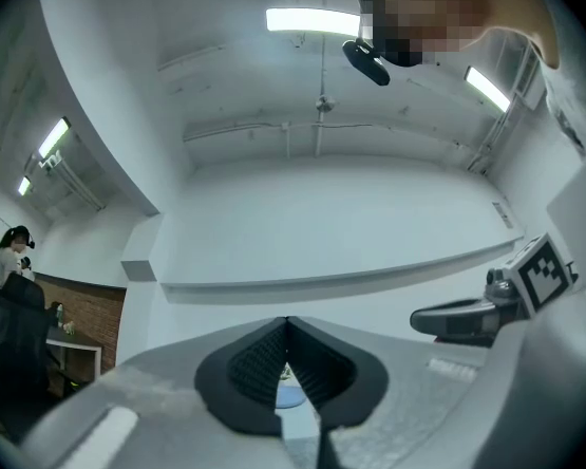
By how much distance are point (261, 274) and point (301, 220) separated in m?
0.581

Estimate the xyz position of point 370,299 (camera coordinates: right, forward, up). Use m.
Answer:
(0.624, 1.172, -0.519)

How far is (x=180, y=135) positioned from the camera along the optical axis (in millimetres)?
1482

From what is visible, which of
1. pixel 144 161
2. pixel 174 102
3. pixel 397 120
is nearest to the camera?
pixel 144 161

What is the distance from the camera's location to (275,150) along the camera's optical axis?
6.115ft

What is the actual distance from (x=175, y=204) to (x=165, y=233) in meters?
0.442

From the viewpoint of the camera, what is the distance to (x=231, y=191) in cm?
160.6

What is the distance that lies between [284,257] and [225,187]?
108.8 centimetres

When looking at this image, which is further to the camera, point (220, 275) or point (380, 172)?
point (380, 172)

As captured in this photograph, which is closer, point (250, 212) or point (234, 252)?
point (234, 252)

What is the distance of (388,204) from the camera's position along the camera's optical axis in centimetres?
151.1

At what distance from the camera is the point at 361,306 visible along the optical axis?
1.143 m

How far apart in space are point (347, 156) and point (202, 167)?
1995mm

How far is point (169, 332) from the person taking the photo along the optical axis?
981mm

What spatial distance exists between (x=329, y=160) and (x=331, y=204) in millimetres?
787

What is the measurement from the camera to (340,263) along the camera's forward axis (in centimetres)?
117.8

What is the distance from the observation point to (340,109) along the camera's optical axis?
5.328ft

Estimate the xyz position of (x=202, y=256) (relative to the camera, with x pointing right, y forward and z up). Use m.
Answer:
(-0.759, 1.202, -0.184)

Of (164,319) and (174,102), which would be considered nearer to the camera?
(164,319)

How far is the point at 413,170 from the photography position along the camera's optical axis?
186.5 centimetres

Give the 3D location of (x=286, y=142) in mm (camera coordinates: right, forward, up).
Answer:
(-61, 1678, 1068)

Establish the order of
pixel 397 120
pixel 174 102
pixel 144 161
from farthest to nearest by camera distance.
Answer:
pixel 397 120, pixel 174 102, pixel 144 161

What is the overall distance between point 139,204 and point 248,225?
1.095 meters
